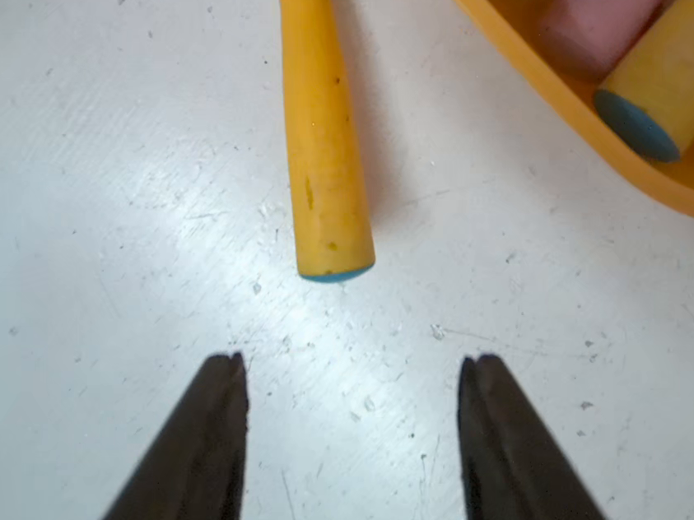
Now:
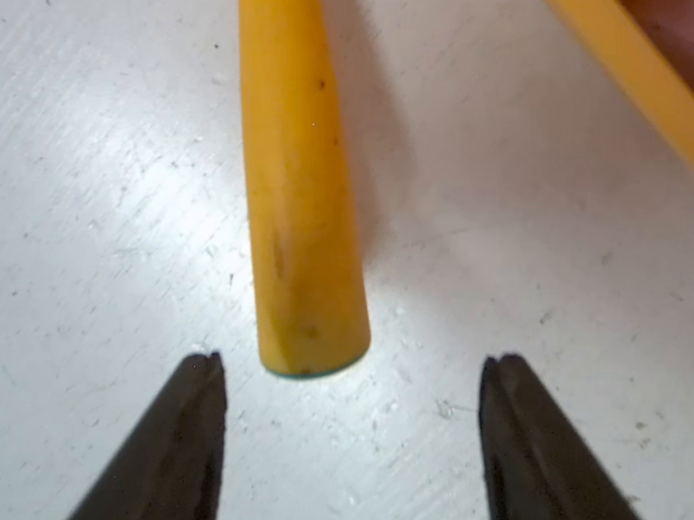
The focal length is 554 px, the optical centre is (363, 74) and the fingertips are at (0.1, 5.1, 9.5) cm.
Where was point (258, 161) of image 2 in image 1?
[294, 131]
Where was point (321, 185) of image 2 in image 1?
[337, 147]
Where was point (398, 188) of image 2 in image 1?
[397, 160]
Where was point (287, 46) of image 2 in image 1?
[313, 55]
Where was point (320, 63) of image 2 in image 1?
[336, 67]
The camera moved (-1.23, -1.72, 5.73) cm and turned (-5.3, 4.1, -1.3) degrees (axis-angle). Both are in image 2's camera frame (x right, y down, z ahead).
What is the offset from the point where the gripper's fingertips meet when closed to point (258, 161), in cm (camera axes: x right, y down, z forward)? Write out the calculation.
In image 1: (294, 131)
Lens distortion: small
With the camera's turn undone = (294, 131) rotated by (5.3, -4.1, 1.3) degrees = (253, 78)
Disparity in y = 78 − 161 = -83 px
Pixels from centre = 78 − 74 = 4 px
Depth = (focal length × move down − pixels from centre × move ahead) ÷ disparity = (554 × (-1.72) − 4 × 5.73) ÷ (-83) = (-952.88 − 22.92) ÷ (-83) = -975.8 ÷ (-83) = 11.8 cm
Right of the camera ≈ -2.2 cm
Down from the camera ≈ 1.7 cm
From the fingertips = (right, down, depth) − fingertips = (-2.2, 1.7, 11.8) − (0.1, 5.1, 9.5) = (-2.3, -3.4, 2.3) cm
Would the fingertips close on that exact spot? no
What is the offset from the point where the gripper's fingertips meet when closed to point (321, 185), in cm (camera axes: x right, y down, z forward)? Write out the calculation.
In image 1: (337, 147)
Lens distortion: small
With the camera's turn undone = (337, 147) rotated by (5.3, -4.1, 1.3) degrees = (296, 95)
Disparity in y = 95 − 185 = -90 px
Pixels from centre = 95 − 74 = 21 px
Depth = (focal length × move down − pixels from centre × move ahead) ÷ disparity = (554 × (-1.72) − 21 × 5.73) ÷ (-90) = (-952.88 − 120.33) ÷ (-90) = -1073.21 ÷ (-90) = 11.9 cm
Right of the camera ≈ -0.9 cm
Down from the camera ≈ 2.2 cm
From the fingertips = (right, down, depth) − fingertips = (-0.9, 2.2, 11.9) − (0.1, 5.1, 9.5) = (-1.0, -2.9, 2.4) cm
Would the fingertips close on that exact spot? no
